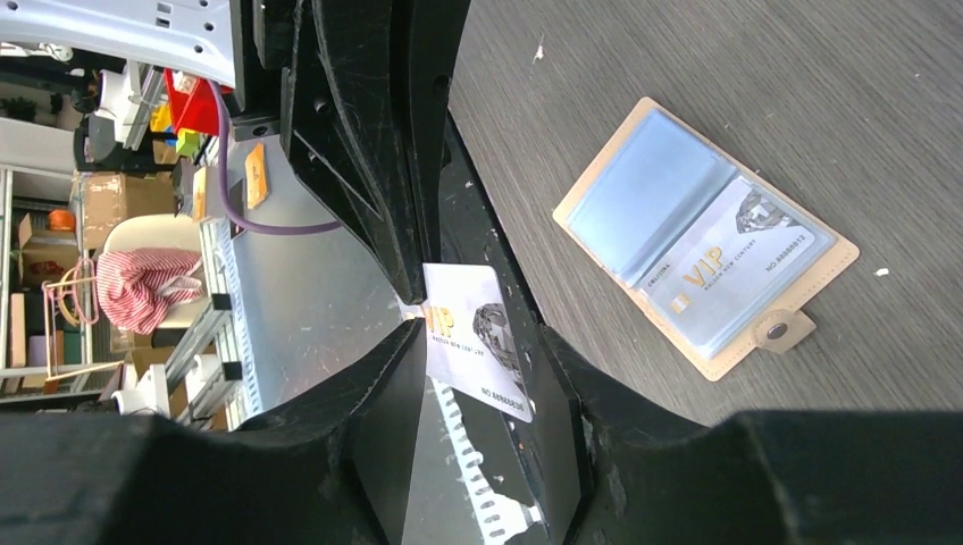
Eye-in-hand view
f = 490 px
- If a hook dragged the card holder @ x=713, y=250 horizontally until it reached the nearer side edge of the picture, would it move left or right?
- Right.
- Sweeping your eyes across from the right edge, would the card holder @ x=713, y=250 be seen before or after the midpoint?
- Before.
